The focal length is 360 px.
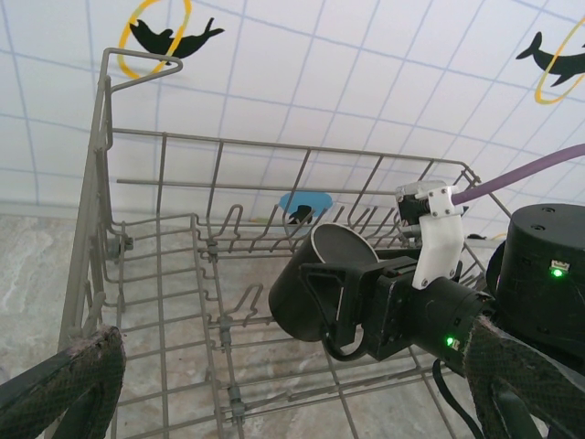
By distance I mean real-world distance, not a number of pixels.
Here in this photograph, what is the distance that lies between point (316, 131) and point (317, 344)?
0.278 m

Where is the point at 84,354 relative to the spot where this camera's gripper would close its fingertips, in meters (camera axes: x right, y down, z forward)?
(-0.047, -0.004, -0.018)

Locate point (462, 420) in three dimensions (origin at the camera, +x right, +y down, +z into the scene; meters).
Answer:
(0.202, 0.235, 0.419)

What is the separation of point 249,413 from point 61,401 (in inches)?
12.84

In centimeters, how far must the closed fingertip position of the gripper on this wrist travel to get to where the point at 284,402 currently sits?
32.2

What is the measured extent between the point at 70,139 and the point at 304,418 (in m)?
0.421

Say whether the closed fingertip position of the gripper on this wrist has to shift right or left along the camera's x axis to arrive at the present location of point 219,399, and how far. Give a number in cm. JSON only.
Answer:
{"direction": "left", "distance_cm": 7.1}

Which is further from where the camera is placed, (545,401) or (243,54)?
(243,54)

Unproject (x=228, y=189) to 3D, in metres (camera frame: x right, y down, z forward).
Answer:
(-0.094, -0.047, 0.534)

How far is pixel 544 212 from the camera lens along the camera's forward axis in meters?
0.199

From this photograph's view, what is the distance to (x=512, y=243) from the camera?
0.625ft

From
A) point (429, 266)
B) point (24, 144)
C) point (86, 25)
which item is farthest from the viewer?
point (24, 144)

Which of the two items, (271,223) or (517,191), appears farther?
(517,191)

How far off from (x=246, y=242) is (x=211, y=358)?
7.53 inches

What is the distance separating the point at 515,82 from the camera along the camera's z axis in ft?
1.616

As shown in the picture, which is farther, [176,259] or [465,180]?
[465,180]

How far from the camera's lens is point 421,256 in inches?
10.01

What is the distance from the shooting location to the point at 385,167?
561 millimetres

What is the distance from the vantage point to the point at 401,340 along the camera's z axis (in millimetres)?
270

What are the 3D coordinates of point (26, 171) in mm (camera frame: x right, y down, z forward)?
(-338, -64, 453)

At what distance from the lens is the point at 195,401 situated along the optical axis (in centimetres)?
35.2

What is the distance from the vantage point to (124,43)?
14.60 inches

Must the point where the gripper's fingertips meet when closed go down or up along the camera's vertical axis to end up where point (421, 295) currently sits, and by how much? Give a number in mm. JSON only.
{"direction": "down", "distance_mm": 21}

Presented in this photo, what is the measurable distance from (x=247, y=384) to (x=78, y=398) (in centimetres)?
32.7

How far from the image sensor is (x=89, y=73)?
38.5cm

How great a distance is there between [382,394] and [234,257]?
249mm

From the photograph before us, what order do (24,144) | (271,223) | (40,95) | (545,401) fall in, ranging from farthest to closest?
1. (271,223)
2. (24,144)
3. (40,95)
4. (545,401)
